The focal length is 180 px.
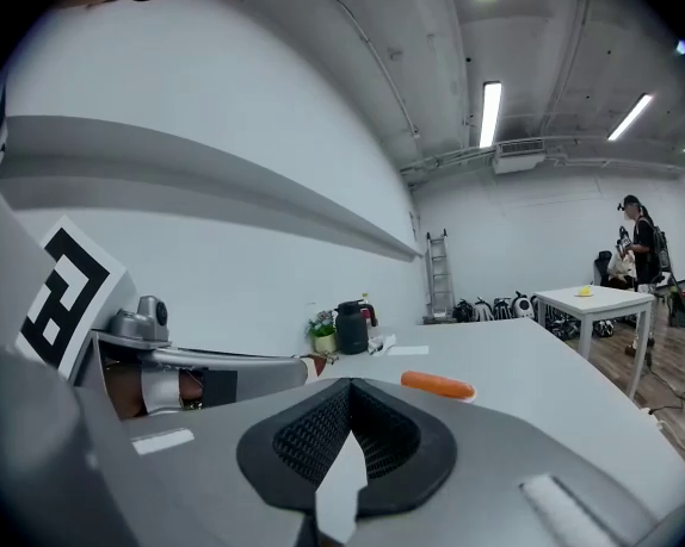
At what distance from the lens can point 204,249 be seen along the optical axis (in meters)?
0.495

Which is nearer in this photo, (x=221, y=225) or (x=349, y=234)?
(x=221, y=225)

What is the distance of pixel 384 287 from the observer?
1.683 metres

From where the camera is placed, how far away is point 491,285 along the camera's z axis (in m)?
2.750

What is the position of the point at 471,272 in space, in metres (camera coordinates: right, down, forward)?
(2.458, -0.052, 2.967)

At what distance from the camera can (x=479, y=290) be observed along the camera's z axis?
2869 mm

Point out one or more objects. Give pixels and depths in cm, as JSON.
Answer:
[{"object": "food", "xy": [439, 386], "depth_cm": 32.0}]

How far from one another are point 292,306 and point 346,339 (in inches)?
10.65

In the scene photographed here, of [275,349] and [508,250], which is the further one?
[508,250]

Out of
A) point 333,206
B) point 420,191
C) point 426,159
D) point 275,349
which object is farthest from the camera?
point 420,191

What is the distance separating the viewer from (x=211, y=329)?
0.477 metres

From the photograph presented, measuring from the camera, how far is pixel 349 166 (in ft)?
3.720

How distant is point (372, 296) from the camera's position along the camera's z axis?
1438mm

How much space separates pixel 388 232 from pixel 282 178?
115.5 cm

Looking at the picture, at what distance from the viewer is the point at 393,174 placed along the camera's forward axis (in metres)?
2.351

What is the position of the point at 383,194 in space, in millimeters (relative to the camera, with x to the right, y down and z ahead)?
(405, -796, 1715)

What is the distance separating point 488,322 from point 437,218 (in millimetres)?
3248

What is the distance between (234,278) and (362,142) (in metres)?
1.639
